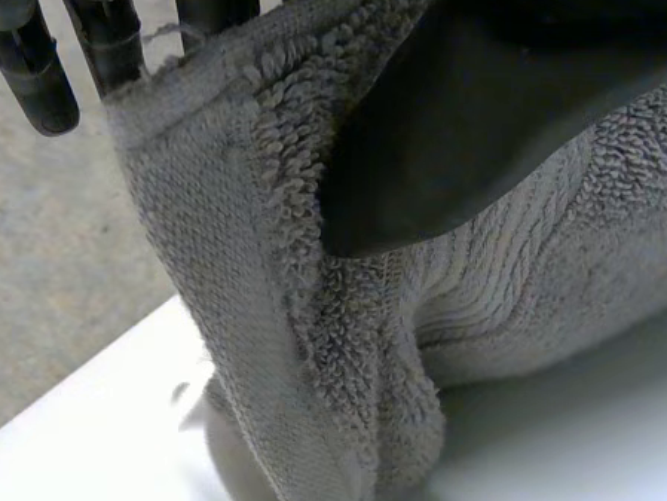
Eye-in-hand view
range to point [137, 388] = 476 mm
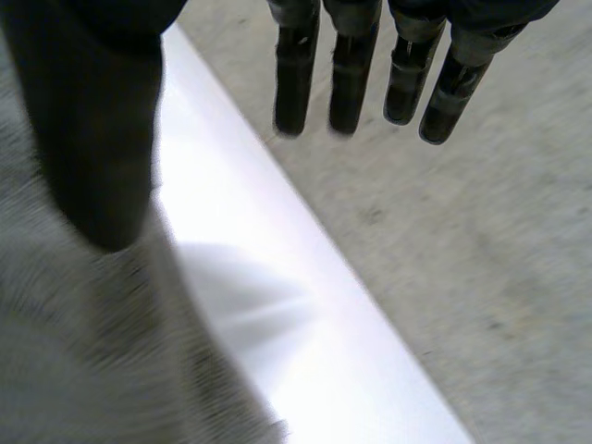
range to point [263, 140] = 604 mm
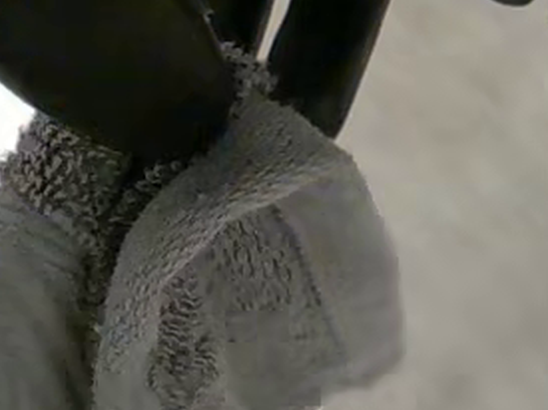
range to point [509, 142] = 637 mm
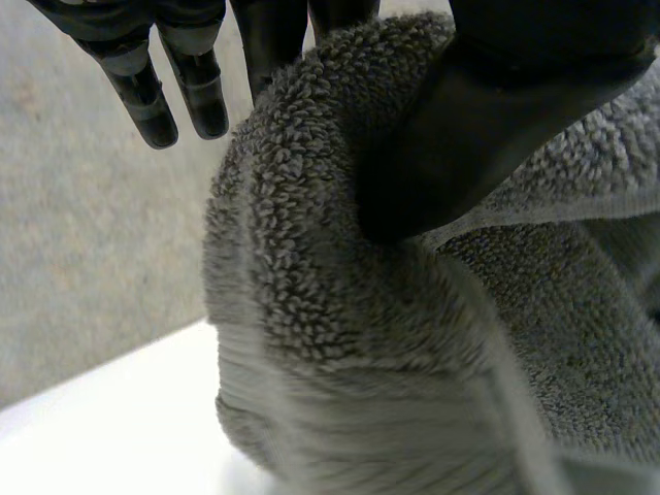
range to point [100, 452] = 420 mm
